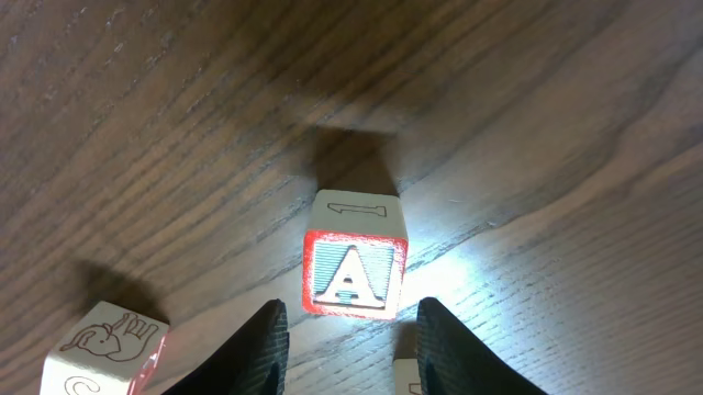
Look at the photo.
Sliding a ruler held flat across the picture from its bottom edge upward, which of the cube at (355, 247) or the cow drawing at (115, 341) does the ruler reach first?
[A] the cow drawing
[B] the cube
[A]
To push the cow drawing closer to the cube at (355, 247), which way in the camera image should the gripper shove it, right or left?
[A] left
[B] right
[B]
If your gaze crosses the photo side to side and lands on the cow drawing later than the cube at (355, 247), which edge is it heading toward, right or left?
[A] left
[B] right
[A]
